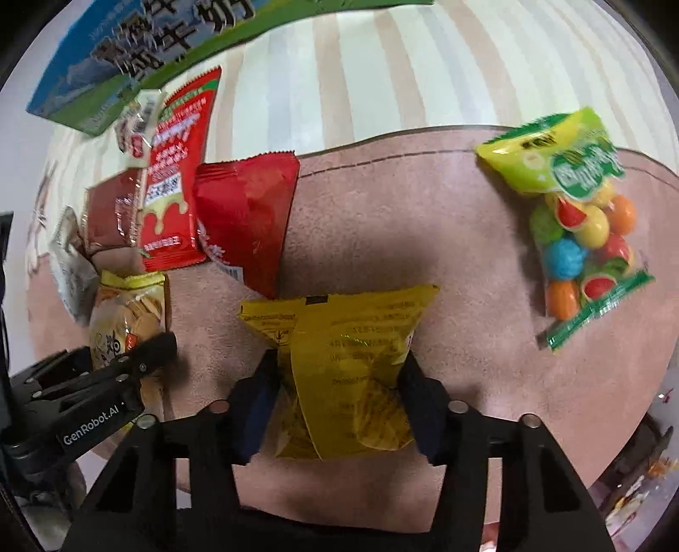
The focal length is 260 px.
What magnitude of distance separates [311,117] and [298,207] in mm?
55

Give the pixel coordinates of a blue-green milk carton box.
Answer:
(140, 55)

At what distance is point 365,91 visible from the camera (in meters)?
0.118

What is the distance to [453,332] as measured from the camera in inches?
4.51

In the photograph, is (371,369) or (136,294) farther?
(136,294)

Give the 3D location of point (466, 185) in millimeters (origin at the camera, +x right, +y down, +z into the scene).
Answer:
(63, -51, 114)

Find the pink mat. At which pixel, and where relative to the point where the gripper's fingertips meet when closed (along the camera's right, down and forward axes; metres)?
[403,204], offset (0.029, -0.076, -0.010)

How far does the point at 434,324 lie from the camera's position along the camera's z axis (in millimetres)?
117

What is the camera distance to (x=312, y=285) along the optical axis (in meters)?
0.127

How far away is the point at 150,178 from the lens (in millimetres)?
143

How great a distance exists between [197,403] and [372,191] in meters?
0.169

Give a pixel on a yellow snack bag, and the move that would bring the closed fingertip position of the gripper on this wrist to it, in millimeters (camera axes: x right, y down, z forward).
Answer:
(357, 365), offset (5, -9, -41)

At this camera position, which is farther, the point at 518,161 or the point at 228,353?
the point at 228,353

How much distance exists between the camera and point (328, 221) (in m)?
0.125

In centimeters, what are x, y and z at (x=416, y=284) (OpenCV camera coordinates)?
(3.5, -0.1, 11.9)

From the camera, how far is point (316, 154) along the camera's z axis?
12.5 centimetres

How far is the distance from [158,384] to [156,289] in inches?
2.66

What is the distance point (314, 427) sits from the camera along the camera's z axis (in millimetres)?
92

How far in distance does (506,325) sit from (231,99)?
0.212m
